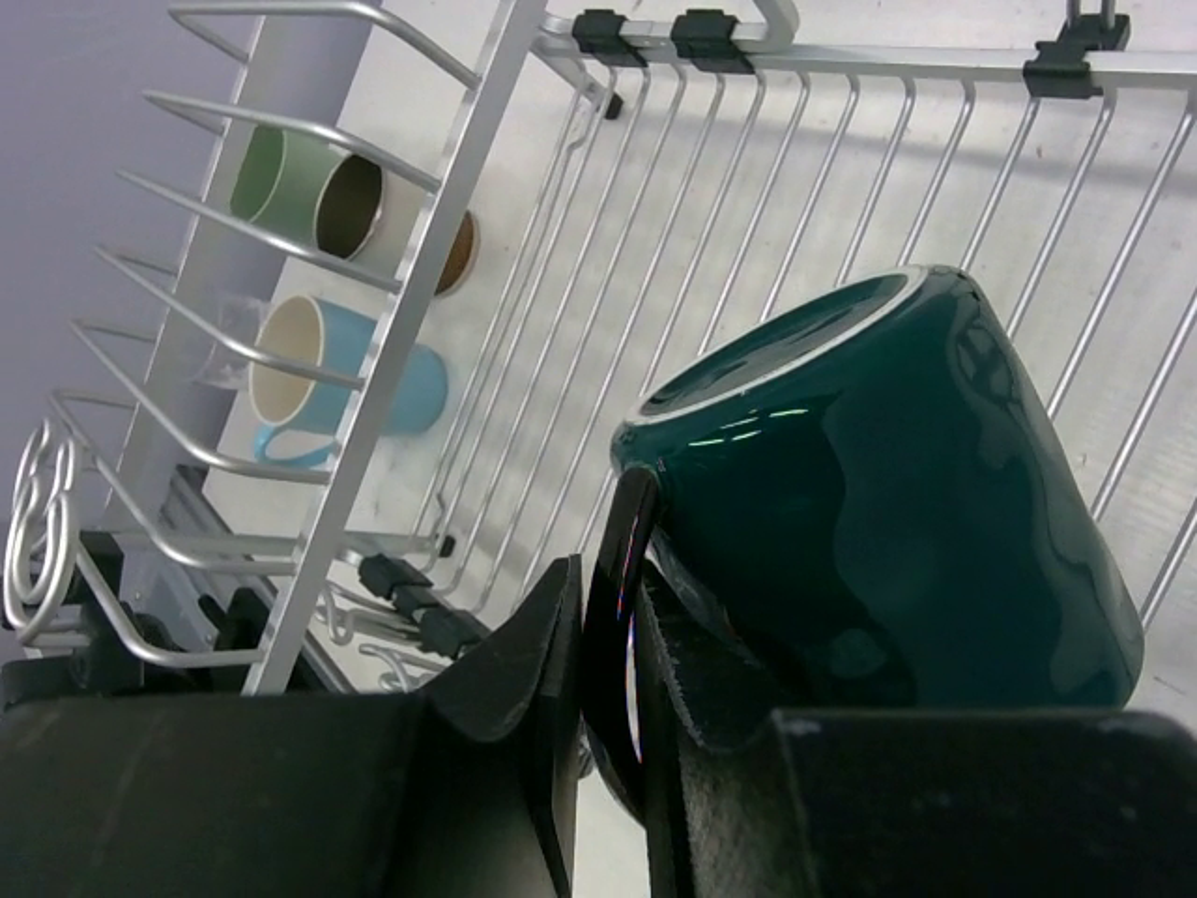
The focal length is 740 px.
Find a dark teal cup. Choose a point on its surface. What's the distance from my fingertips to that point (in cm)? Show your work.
Where the fingertips would meet: pixel (606, 549), depth ≈ 14.9 cm
Dark teal cup: pixel (850, 491), depth ≈ 11.8 cm
Forward = object depth − fingertip depth = 11.8 − 14.9 = -3.1 cm
Right of the fingertips ≈ 3.9 cm
Down from the fingertips ≈ -1.3 cm
Distance = √(forward² + right² + down²) = √((-3.1)² + 3.9² + (-1.3)²) = 5.1 cm
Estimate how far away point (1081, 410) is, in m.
0.28
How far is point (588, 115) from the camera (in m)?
0.46
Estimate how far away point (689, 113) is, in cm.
41.2
